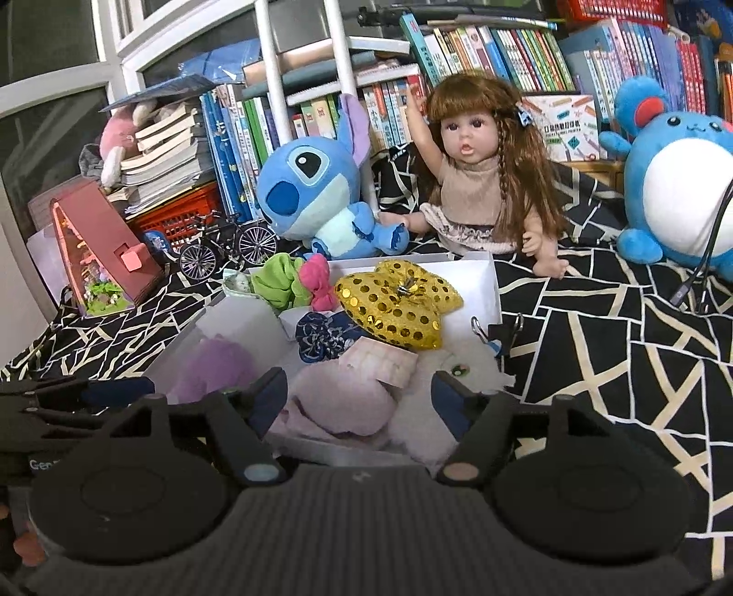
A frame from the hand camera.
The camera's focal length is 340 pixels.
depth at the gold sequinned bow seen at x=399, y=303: 22.9 cm
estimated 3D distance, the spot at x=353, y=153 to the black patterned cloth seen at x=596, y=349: 34.8 cm
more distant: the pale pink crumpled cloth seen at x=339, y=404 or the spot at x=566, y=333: The spot at x=566, y=333
